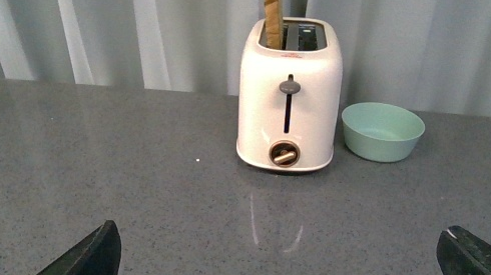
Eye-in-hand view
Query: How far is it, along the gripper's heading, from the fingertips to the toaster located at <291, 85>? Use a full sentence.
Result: The forward offset of the toaster located at <291, 85> from the gripper's fingertips along the tool axis is 34.6 cm.
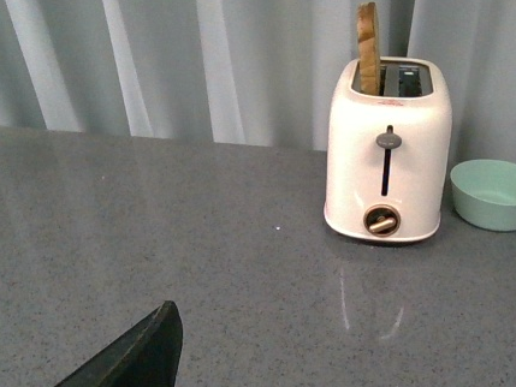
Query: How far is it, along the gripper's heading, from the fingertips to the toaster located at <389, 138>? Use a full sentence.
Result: The forward offset of the toaster located at <389, 138> from the gripper's fingertips along the tool axis is 35.3 cm.
